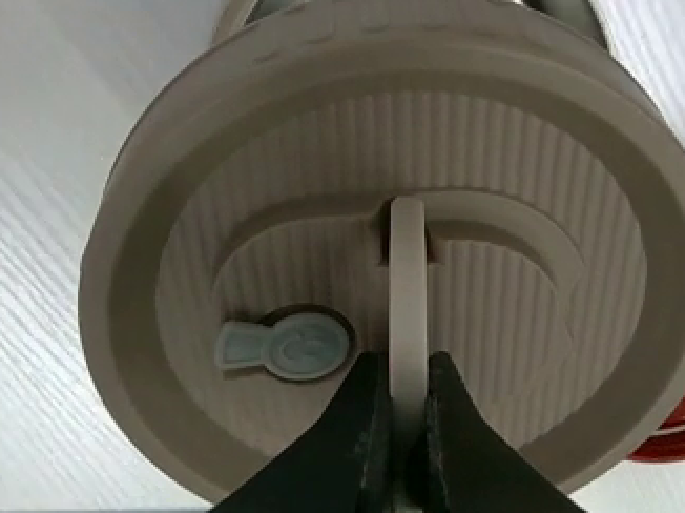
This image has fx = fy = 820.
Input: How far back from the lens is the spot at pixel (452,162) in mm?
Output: 128 mm.
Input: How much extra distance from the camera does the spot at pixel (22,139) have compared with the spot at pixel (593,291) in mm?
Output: 116 mm.
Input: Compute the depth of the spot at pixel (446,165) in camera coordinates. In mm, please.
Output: 128 mm.
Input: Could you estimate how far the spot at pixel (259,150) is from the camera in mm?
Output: 129 mm.
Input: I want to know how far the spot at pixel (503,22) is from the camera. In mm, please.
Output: 120 mm.
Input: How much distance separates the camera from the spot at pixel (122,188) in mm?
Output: 131 mm.
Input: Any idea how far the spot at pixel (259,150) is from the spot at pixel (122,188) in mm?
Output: 22 mm.
